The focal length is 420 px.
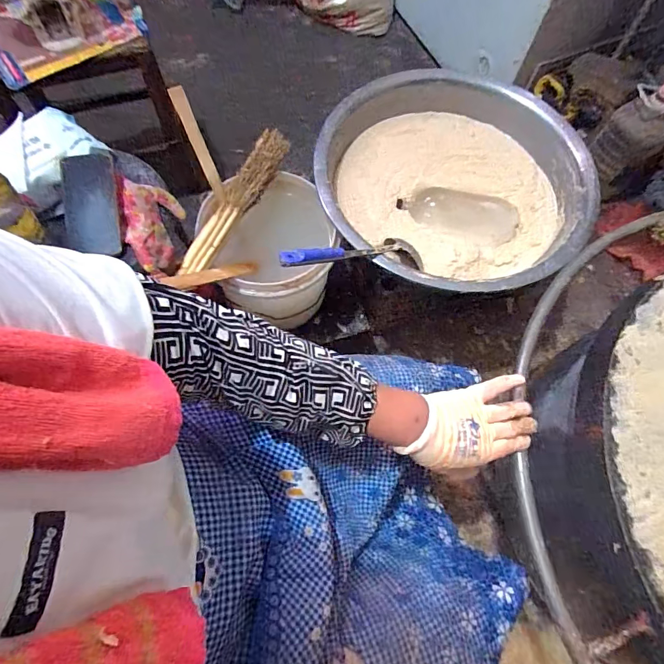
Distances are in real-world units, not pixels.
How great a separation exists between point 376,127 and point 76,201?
24.11 inches

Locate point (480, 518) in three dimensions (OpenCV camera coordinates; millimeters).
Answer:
(326, 410, 912)

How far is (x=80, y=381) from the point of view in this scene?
0.222m

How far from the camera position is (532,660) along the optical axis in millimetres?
812

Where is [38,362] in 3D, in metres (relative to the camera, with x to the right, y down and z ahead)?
(-0.143, 0.015, 0.202)

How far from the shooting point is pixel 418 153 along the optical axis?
89.3cm

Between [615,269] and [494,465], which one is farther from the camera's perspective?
[615,269]

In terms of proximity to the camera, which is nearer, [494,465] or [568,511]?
[568,511]

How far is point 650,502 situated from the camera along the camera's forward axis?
0.445 metres

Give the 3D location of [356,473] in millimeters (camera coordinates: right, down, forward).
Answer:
(31, 180, 529)

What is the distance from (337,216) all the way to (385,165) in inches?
8.63

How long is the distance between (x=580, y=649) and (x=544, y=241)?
67.2cm

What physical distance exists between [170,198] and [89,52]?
1.710 feet

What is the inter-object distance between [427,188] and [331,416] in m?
0.617

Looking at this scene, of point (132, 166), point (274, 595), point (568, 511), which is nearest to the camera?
point (274, 595)

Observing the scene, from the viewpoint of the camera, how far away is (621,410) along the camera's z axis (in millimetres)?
482

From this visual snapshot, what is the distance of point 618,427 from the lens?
0.475 meters

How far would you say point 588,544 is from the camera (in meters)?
0.597

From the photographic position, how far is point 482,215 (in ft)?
2.756

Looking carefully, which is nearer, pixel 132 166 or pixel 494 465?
pixel 132 166

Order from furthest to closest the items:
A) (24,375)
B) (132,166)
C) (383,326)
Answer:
(383,326) → (132,166) → (24,375)

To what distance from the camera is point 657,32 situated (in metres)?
1.243

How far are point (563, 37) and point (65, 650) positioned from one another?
1.464m
